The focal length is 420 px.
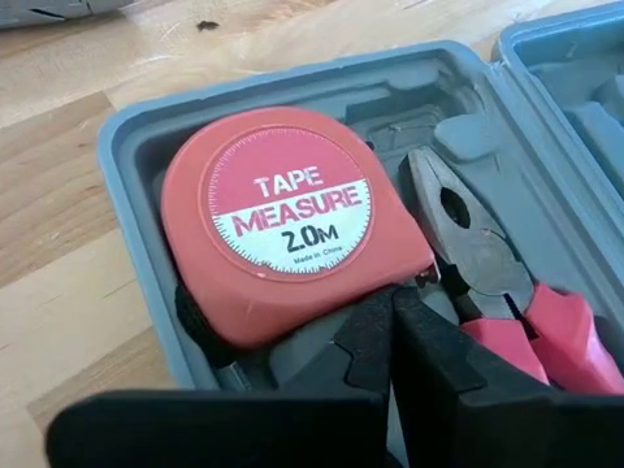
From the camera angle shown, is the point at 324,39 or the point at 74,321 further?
the point at 324,39

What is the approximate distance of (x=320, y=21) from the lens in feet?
0.53

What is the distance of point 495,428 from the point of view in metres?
0.04

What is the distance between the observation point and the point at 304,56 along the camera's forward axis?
155mm

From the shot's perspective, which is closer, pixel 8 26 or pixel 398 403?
pixel 398 403

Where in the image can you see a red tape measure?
(289, 222)

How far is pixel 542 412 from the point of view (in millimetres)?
34

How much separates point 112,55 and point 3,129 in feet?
0.13

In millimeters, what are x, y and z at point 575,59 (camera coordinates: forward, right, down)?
(172, 112, -75)

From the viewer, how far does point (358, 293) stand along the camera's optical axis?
11.3 cm

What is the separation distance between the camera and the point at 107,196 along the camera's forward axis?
0.411 ft

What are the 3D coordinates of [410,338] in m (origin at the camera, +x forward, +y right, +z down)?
(0.078, 0.018, 0.020)

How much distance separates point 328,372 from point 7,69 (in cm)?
13.9

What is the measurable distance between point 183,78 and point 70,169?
4.6 centimetres

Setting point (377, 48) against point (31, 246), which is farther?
point (377, 48)

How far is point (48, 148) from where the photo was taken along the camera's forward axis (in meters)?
0.13

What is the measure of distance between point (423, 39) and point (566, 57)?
6.2 cm

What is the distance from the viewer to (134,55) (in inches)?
5.64
